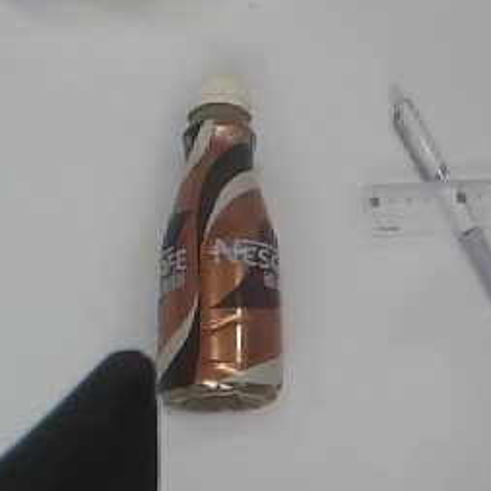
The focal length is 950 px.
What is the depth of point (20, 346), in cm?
45.3
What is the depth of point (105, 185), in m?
0.492
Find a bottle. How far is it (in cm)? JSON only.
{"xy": [220, 305], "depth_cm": 42.5}
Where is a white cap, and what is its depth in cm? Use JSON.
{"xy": [220, 90], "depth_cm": 48.3}
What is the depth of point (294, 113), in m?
0.531
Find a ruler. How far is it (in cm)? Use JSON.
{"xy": [400, 208], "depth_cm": 52.0}
